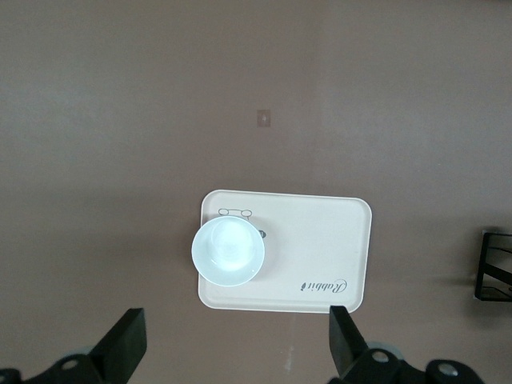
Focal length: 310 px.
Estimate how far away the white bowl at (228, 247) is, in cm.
51.7
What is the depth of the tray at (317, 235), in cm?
58.3
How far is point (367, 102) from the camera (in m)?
0.544
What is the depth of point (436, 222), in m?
0.574
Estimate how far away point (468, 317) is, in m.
0.598
